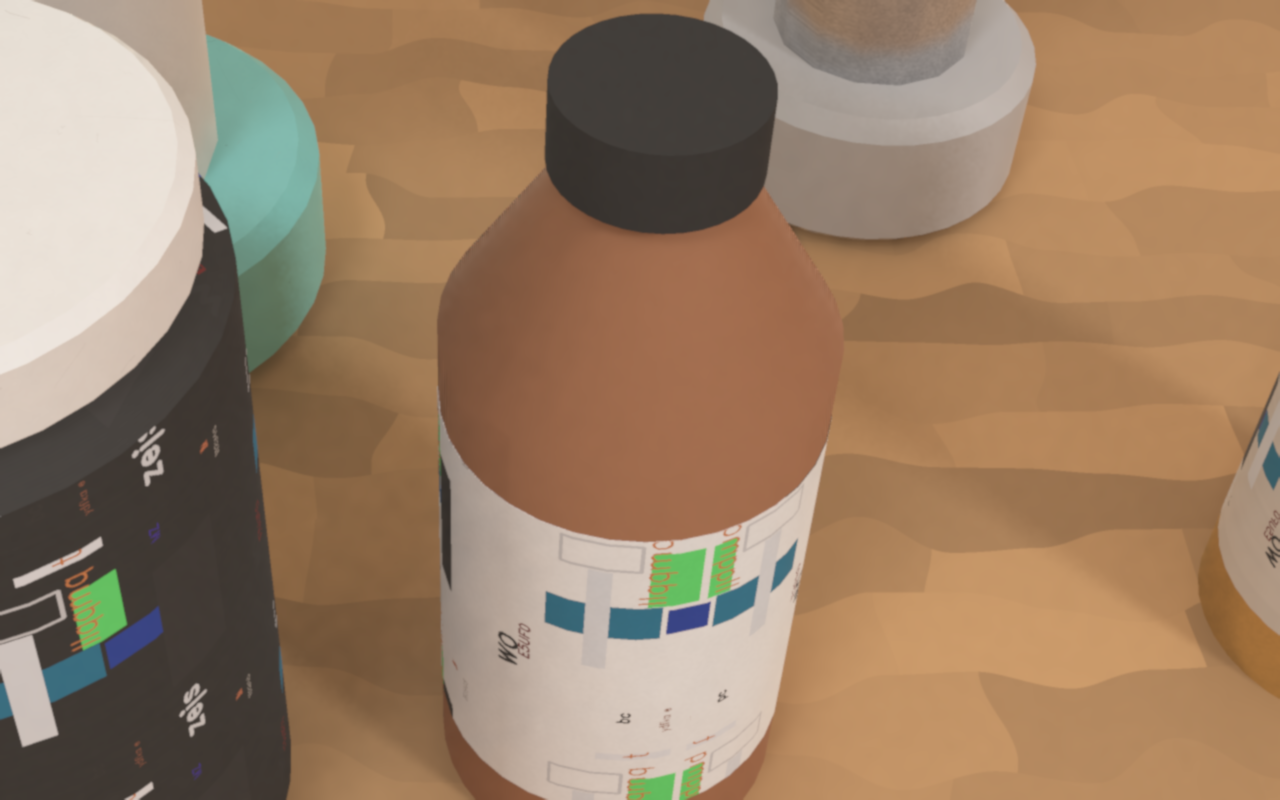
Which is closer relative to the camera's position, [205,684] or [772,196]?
[205,684]

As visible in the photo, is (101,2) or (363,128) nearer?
(101,2)

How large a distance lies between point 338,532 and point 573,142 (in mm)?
154

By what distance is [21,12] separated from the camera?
26.2 centimetres

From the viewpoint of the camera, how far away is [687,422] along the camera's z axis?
0.873 ft

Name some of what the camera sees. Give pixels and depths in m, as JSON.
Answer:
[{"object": "bottle", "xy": [631, 434], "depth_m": 0.266}]

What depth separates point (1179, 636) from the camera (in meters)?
0.380

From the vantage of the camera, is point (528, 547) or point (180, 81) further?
point (180, 81)

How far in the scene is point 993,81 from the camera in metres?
0.440

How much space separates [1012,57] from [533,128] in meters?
0.114

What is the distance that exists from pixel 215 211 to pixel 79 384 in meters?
0.044

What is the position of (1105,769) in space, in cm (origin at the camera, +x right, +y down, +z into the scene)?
(8.4, 6.7, 35.8)

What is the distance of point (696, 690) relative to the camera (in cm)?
30.7

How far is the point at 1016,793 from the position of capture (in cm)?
35.3

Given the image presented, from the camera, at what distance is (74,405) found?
0.758ft

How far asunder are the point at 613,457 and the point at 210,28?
0.268 metres

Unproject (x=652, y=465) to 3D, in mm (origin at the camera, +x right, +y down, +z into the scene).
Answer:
(2, 9, 267)

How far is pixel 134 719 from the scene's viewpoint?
27.0cm
